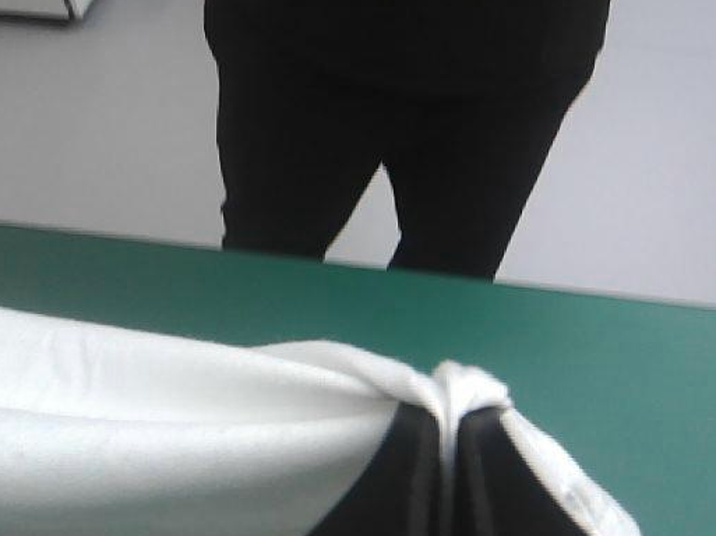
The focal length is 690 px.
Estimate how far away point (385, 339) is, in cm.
52.6
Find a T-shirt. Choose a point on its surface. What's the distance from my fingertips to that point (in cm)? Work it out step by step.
Where the fingertips would meet: at (445, 446), depth ~ 12.2 cm
T-shirt: at (419, 25), depth ~ 57.0 cm
Forward = object depth - fingertip depth = 57.0 - 12.2 = 44.8 cm
Right of the fingertips ~ -1.7 cm
Down from the fingertips ~ -22.9 cm
Total distance = sqrt(forward**2 + right**2 + down**2) = sqrt(44.8**2 + (-1.7)**2 + (-22.9)**2) = 50.3 cm
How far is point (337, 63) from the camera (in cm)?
61.1
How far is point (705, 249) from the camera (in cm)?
170.9
